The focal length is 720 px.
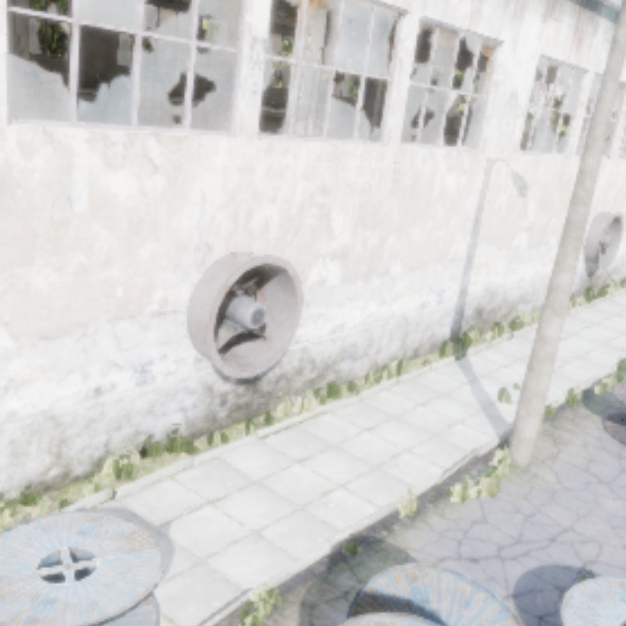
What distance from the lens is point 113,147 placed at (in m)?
10.4

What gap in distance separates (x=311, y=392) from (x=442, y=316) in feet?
18.7

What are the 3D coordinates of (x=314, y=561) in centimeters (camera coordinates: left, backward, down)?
(-7, -1036, 357)

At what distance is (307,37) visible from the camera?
1647 centimetres

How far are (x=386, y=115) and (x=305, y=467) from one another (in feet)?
23.8

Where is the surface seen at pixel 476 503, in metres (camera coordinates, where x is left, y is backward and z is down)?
(-2.90, -12.28, 3.33)

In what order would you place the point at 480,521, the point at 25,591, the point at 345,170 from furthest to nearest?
the point at 345,170 > the point at 480,521 > the point at 25,591

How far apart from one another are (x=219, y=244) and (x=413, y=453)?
5.37 m

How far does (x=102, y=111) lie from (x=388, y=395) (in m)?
20.3

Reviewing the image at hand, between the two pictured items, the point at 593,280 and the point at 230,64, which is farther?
the point at 230,64

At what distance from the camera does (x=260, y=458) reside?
12.9 m

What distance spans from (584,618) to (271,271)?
25.6ft

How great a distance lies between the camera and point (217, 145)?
1168 cm

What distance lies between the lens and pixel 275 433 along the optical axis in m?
13.9

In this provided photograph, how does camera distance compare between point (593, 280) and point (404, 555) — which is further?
point (593, 280)

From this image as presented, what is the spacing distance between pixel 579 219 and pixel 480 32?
6.22 m

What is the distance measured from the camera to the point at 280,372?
14.6 m

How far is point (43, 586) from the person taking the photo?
8.26 m

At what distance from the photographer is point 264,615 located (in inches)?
366

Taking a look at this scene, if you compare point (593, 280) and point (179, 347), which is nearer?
point (179, 347)

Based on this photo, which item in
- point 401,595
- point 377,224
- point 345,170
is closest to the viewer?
point 401,595

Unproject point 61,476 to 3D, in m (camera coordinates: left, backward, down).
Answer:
(3.70, -11.48, 2.48)

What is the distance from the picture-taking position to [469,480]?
12.3 meters
